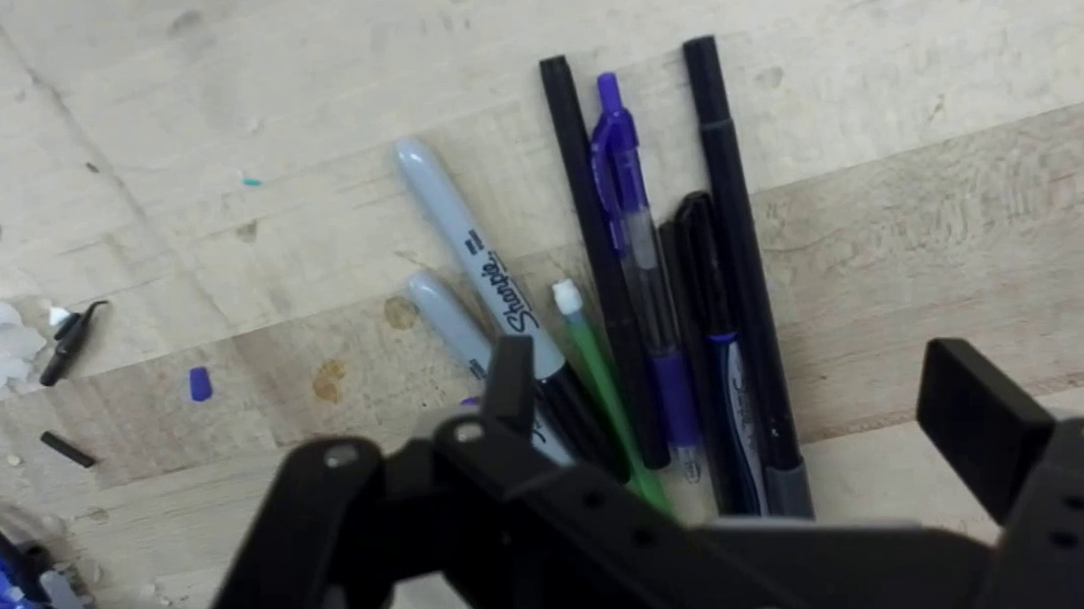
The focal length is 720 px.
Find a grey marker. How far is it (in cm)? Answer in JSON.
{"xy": [453, 323], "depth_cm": 23.3}
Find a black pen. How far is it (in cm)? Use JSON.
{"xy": [623, 333], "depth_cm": 22.9}
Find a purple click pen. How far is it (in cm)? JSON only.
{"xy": [614, 138], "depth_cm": 20.5}
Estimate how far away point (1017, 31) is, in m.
0.193
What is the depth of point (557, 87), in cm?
20.3
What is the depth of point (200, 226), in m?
0.235
